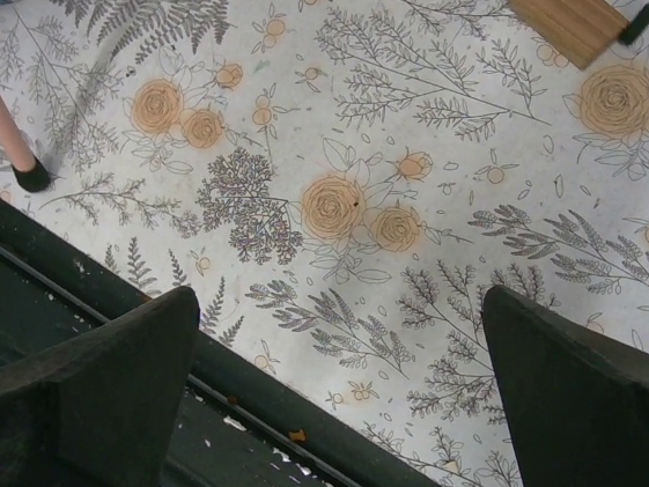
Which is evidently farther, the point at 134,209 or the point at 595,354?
the point at 134,209

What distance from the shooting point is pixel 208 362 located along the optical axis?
324mm

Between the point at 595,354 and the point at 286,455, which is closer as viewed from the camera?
the point at 595,354

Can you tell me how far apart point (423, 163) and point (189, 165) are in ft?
0.51

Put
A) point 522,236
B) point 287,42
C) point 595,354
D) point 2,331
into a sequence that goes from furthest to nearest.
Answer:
1. point 2,331
2. point 287,42
3. point 522,236
4. point 595,354

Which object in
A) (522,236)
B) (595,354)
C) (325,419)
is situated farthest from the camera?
(325,419)

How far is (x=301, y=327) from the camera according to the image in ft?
1.00

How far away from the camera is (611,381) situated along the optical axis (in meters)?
0.08

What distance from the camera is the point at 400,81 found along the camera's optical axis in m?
0.30

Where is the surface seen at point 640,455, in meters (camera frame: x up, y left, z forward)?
(-0.030, -0.045, 0.070)

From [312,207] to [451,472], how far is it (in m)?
0.17

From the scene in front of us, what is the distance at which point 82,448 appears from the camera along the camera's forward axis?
0.09m

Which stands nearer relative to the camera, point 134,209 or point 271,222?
point 271,222

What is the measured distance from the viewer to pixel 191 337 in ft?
0.48

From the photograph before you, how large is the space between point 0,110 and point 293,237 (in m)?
0.20

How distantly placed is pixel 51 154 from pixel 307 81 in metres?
0.20

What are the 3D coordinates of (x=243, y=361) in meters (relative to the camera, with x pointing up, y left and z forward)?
(-0.074, 0.051, 0.317)

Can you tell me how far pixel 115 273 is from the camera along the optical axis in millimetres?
344

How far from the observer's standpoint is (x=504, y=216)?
27.9 cm

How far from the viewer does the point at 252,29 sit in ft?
1.10

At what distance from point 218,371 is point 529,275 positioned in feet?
0.65

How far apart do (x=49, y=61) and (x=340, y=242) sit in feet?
0.88

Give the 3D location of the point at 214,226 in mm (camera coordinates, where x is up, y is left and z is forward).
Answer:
(11, 71, 327)
